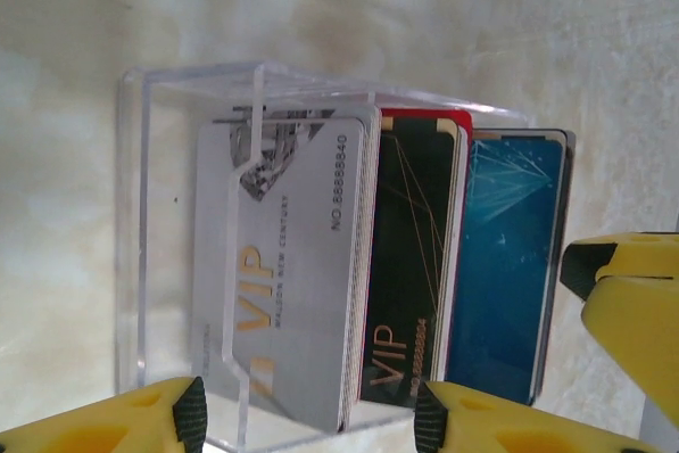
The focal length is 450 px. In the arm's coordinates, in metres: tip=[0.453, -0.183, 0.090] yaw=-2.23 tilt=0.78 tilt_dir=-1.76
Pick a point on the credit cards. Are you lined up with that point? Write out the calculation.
Credit cards: at (292, 280)
Where the gripper would land if lowered straight down: (165, 319)
Error right in the picture ~ 0.022 m
Error up in the picture ~ 0.018 m
Picture right, in the arm's axes = (cos(yaw), sin(yaw)) = (cos(-2.23), sin(-2.23)) = (-0.612, -0.790)
Picture up, in the arm's axes = (-sin(yaw), cos(yaw)) = (0.790, -0.612)
Move = error right * picture right + error up * picture up = 0.022 * (-0.612, -0.790) + 0.018 * (0.790, -0.612) = (0.001, -0.028) m
New position = tip + move = (0.453, -0.183) + (0.001, -0.028) = (0.454, -0.211) m
Length of the move = sqrt(0.001**2 + (-0.028)**2) = 0.028 m
Lined up (within 0.02 m)? 0.028 >= 0.02, so no
